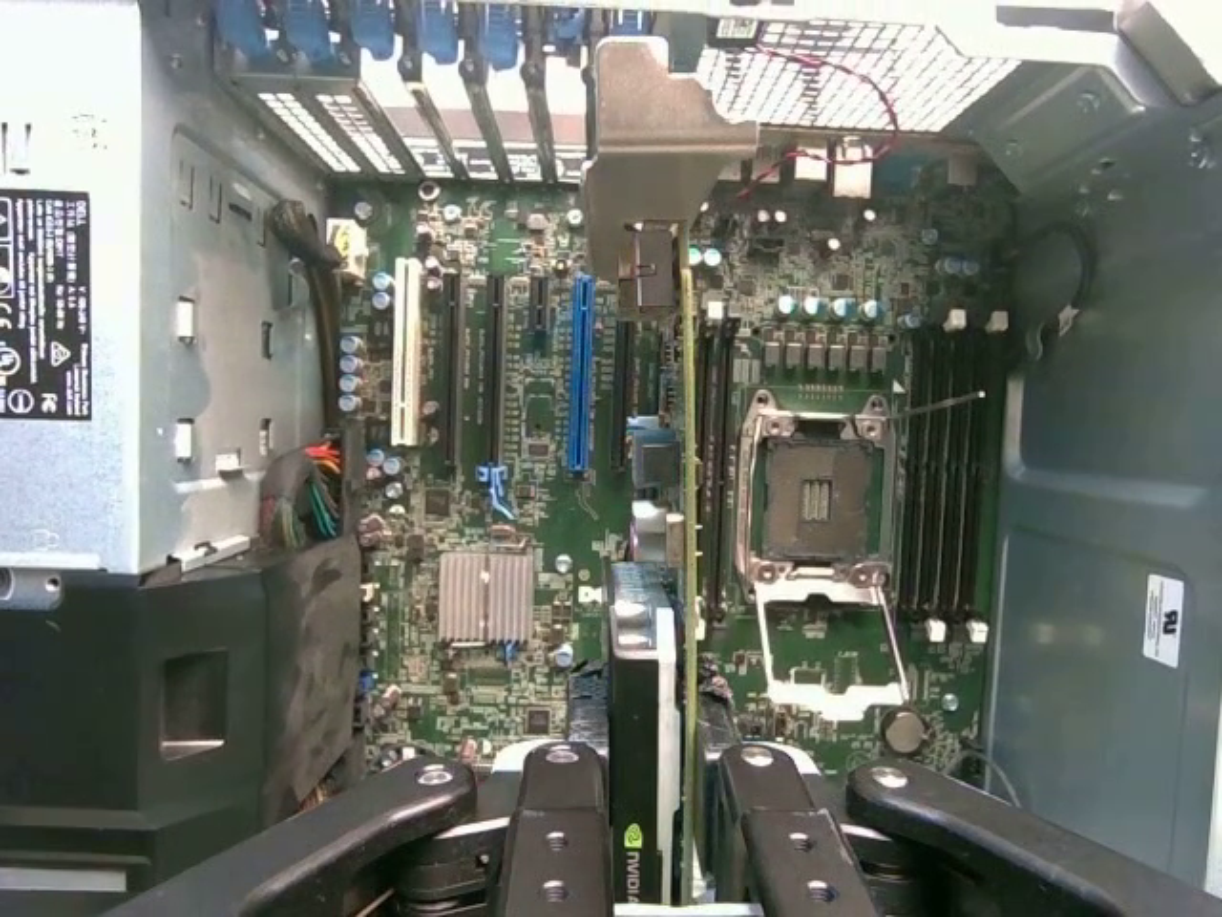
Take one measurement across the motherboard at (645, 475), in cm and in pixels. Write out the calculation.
Physical size ≈ 30.6 cm
Opposite edges: (365, 486), (995, 463)
Size in the image = sqrt((995 - 365)^2 + (486 - 463)^2) = 630 px
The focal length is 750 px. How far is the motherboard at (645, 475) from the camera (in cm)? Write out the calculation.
Distance from the camera = focal length * physical size / size in the image = 750 * 30.6 / 630 = 36.4 cm
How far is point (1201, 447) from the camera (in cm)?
24.4
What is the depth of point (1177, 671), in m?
0.253
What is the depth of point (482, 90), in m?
0.254
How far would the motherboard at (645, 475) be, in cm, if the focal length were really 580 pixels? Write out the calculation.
Distance from the camera = focal length * physical size / size in the image = 580 * 30.6 / 630 = 28.2 cm
